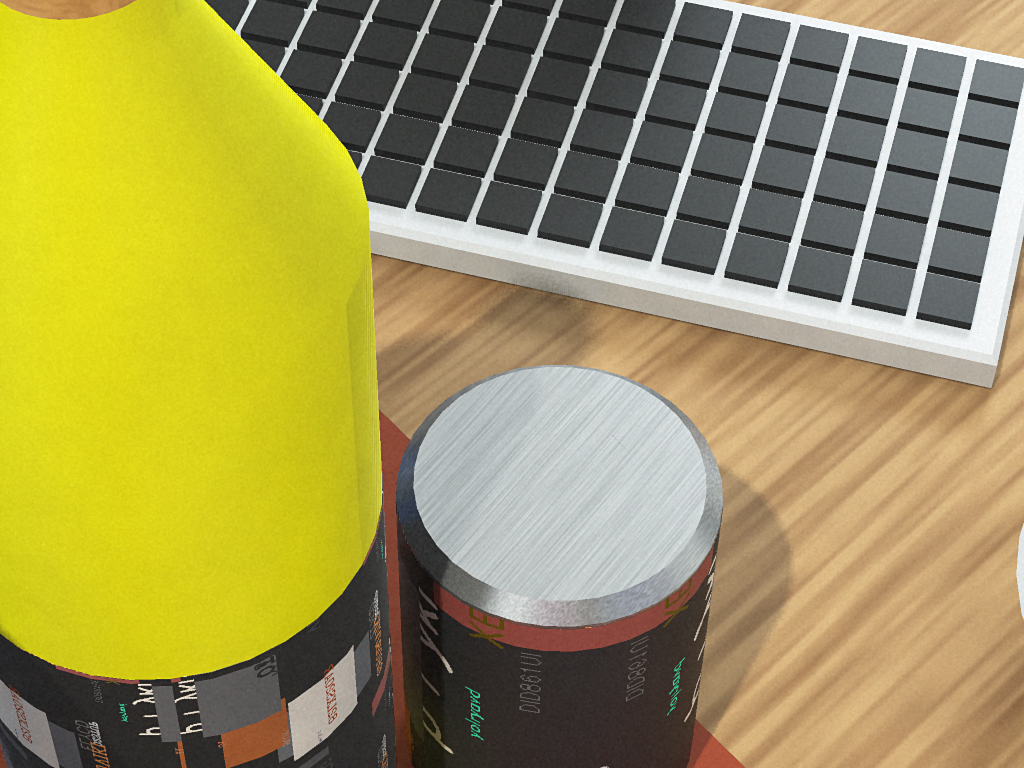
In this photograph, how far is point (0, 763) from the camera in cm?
62.7

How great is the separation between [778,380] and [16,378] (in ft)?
1.15

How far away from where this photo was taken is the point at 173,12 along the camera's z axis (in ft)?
1.26

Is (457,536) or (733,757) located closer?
(457,536)

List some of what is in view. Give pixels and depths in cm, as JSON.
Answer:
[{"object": "can", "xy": [555, 574], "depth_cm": 53.3}]

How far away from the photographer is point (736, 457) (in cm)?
69.4

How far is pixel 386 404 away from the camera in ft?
2.31

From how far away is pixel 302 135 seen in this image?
41.6 cm

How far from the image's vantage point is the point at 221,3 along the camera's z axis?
78.7 cm

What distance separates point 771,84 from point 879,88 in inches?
1.33

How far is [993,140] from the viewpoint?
2.466ft

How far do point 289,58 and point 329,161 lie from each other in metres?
0.35

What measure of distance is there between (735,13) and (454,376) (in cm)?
16.8

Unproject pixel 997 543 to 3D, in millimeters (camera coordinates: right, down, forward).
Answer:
(134, 44, 676)

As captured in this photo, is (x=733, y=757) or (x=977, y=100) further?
(x=977, y=100)

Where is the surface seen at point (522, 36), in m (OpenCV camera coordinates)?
(0.003, -0.111, 0.779)

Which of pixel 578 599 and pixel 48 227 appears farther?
pixel 578 599

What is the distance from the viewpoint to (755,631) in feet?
2.15
